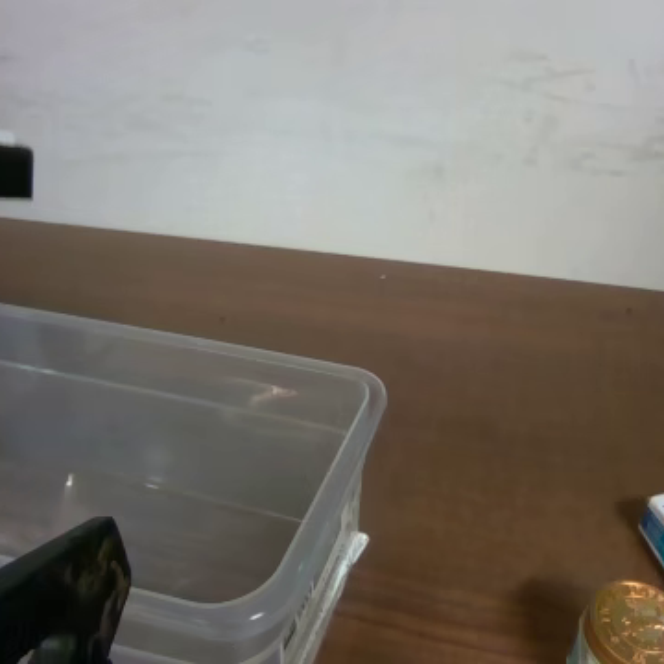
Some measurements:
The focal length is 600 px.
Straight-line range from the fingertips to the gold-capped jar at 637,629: 0.168 m.
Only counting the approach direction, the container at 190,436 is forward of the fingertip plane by 0.184 m.
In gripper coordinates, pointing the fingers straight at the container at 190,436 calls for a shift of 0.116 m left and 0.106 m down.
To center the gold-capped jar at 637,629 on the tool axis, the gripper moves 0.082 m right and 0.121 m down.
